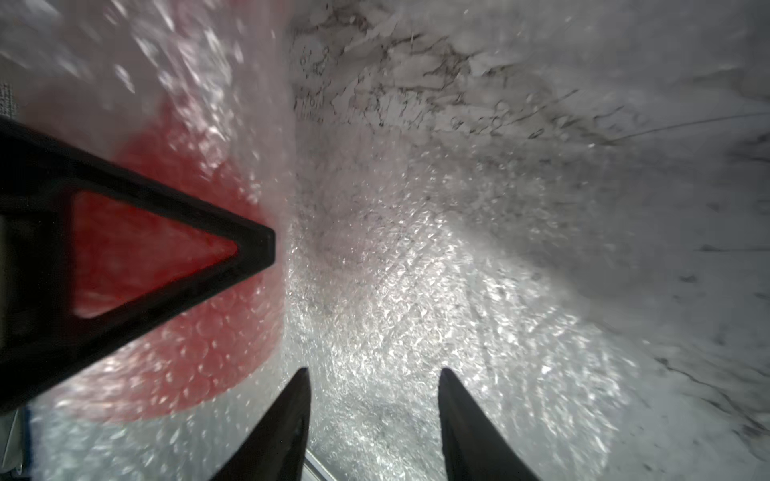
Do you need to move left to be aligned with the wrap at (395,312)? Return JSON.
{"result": false}
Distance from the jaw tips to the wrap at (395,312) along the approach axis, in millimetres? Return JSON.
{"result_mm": 88}
